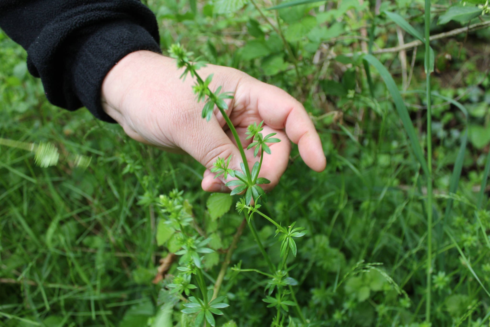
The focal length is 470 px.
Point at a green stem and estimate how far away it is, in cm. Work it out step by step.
Location: (231, 129)
Opposite edges: (195, 71), (251, 182)
Size in pixels = √((251 − 195)² + (182 − 71)²) = 124 px
Physical size ≈ 8.6 cm
Depth = focal length × physical size ÷ size in pixels = 470 × 8.6 ÷ 124 = 32.6 cm
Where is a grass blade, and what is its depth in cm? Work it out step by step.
Location: (400, 109)
Opposite edges: (371, 54), (427, 174)
Size in pixels = √((427 − 371)² + (174 − 54)²) = 132 px
Physical size ≈ 12.2 cm
Depth = focal length × physical size ÷ size in pixels = 470 × 12.2 ÷ 132 = 43.4 cm
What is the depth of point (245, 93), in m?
0.427
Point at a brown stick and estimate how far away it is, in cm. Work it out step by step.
Location: (228, 259)
Opposite edges: (211, 299), (244, 218)
Size in pixels = √((244 − 211)² + (299 − 218)²) = 87 px
Physical size ≈ 7.8 cm
Depth = focal length × physical size ÷ size in pixels = 470 × 7.8 ÷ 87 = 42.1 cm
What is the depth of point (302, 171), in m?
0.584
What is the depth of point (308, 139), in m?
0.410
